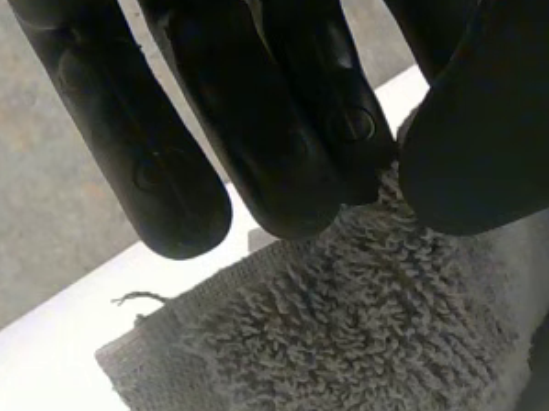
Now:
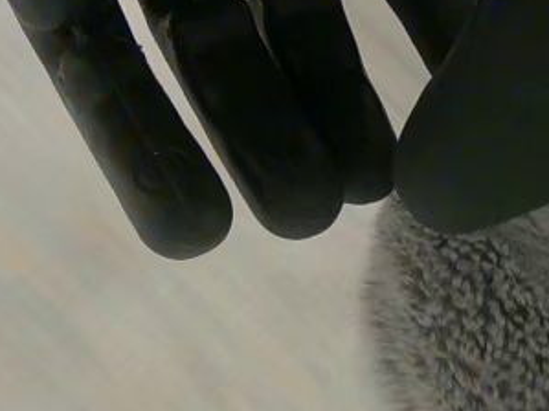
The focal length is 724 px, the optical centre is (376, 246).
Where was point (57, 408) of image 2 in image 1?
out of view
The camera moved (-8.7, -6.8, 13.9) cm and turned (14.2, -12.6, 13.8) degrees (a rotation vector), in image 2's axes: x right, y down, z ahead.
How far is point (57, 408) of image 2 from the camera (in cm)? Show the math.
In image 1: out of view, so can't triangulate
Depth by eye: about 55.4 cm
